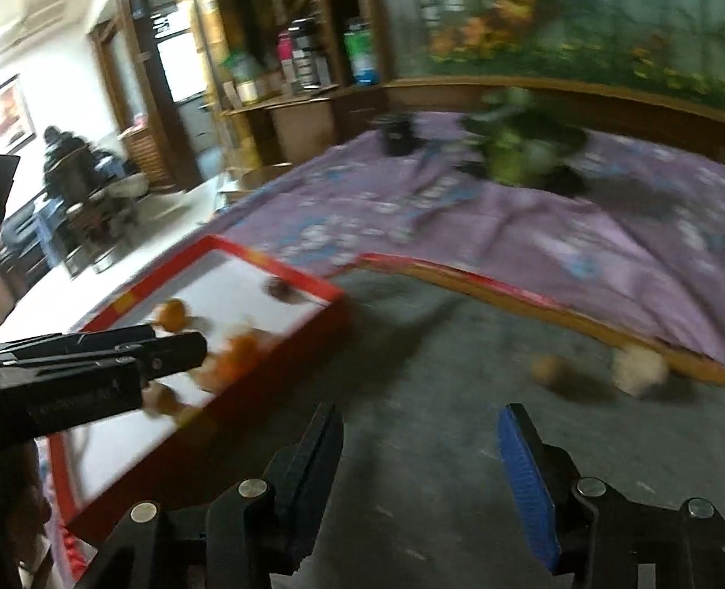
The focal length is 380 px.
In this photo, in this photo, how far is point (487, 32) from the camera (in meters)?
1.082

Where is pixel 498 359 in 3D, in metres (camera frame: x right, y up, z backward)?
(0.085, -0.041, -0.230)

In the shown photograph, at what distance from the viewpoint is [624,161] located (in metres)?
0.427

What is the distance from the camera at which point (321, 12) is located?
4.493 feet

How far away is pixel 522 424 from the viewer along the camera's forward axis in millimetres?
96

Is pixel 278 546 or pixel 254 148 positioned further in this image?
pixel 254 148

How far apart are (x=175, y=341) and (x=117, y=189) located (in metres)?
3.287

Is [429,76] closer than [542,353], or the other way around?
[542,353]

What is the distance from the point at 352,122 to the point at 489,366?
1.541 meters

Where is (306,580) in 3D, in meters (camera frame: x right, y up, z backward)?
(-0.033, -0.139, -0.150)

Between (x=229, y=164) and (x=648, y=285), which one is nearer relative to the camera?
(x=648, y=285)

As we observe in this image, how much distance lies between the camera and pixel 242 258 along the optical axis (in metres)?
0.404

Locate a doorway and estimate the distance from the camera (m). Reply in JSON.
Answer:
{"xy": [181, 61], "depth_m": 3.424}

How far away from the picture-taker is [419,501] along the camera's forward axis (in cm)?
17.3

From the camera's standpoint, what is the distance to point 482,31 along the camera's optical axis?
42.83 inches

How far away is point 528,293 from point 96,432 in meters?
0.368

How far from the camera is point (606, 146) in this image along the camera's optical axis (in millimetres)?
476

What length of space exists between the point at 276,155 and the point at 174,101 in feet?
6.326
